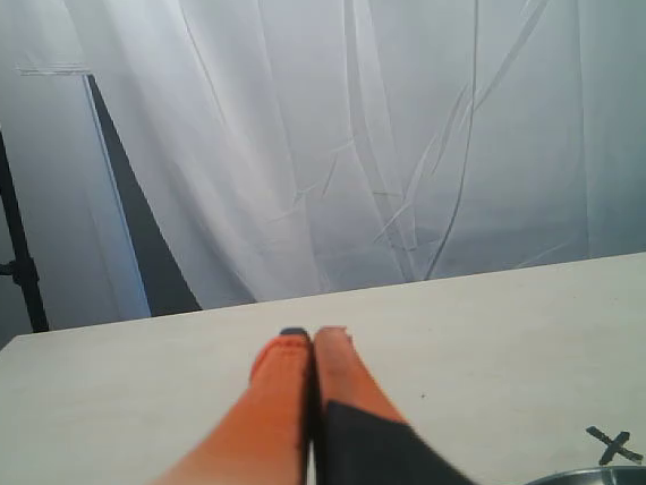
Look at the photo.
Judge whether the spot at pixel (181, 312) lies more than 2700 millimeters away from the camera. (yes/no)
No
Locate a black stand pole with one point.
(8, 198)
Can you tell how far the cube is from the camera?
I can't answer that: there isn't a cube in the photo.
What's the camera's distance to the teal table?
I can't answer that: there isn't a teal table in the photo.
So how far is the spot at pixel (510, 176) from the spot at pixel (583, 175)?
About 100 millimeters
